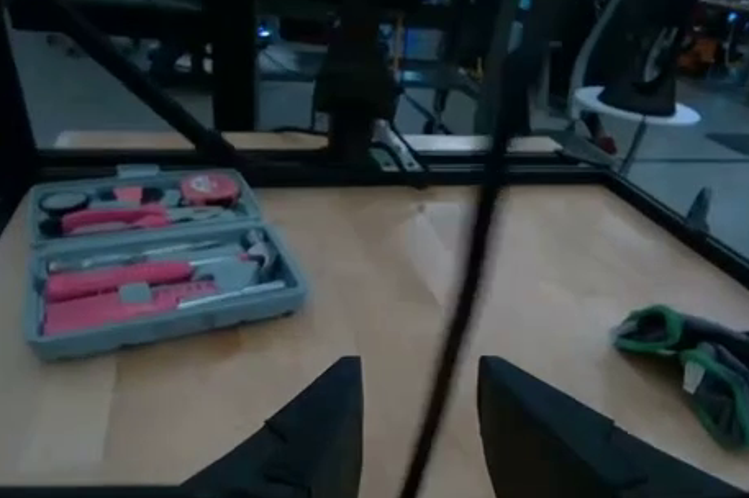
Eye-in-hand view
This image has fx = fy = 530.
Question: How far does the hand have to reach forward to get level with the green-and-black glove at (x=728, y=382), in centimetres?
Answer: Approx. 22 cm.

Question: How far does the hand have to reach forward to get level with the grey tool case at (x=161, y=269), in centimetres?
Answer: Approx. 32 cm.

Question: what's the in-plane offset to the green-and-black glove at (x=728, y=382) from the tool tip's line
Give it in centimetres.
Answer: 24 cm right and 14 cm down, roughly.

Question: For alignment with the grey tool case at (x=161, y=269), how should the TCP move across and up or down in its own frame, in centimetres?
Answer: Move the gripper 18 cm left and 8 cm down.

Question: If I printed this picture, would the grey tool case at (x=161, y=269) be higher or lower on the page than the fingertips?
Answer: The grey tool case at (x=161, y=269) is higher in the picture.

